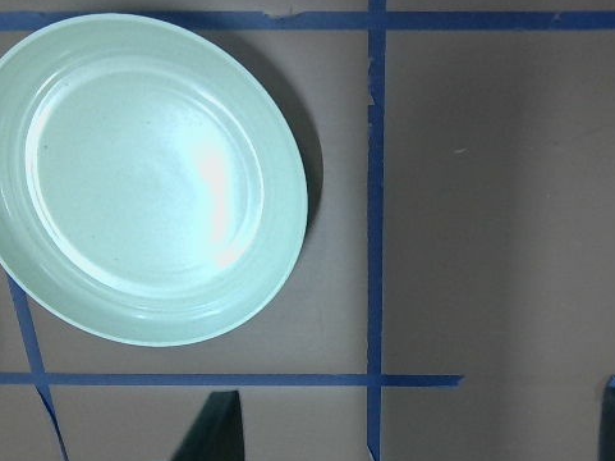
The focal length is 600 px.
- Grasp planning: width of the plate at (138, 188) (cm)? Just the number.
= 19.5
